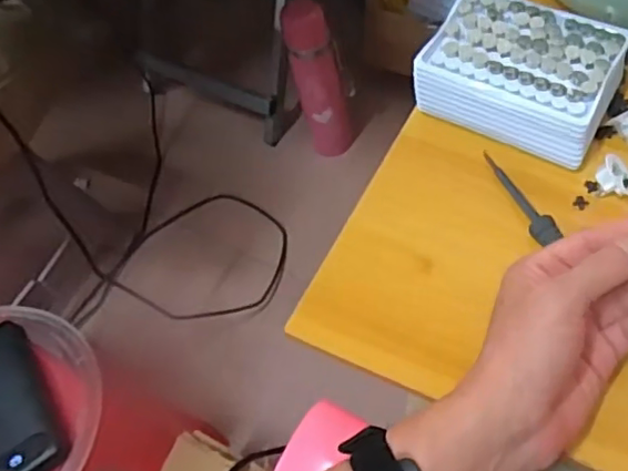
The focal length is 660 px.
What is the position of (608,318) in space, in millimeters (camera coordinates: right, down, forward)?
(167, 47, 349)

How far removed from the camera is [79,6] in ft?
3.328

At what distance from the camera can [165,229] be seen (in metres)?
1.045

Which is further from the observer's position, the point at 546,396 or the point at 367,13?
the point at 367,13

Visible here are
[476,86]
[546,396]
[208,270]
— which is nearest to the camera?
[546,396]

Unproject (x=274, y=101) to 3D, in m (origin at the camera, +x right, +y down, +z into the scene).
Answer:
(-0.053, -0.208, 1.019)

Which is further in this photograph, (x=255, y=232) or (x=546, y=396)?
(x=255, y=232)

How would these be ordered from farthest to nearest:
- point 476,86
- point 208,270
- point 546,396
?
1. point 208,270
2. point 476,86
3. point 546,396

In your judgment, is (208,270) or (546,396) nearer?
(546,396)

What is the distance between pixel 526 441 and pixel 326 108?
2.309 feet

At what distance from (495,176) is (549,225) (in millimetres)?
56

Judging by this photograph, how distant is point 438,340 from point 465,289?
0.037 m

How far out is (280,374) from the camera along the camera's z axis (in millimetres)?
907

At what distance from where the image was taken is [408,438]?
0.319 metres

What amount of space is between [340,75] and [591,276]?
0.658 meters

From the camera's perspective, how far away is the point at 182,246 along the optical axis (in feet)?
3.372

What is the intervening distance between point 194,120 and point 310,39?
31.1cm

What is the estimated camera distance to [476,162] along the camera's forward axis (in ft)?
1.469

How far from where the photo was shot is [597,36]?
0.421m

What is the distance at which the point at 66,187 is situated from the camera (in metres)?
0.961

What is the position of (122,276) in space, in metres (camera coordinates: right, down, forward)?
(-0.257, 0.054, 0.996)

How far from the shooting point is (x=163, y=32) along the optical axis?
1080 mm

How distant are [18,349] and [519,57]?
1.664 ft
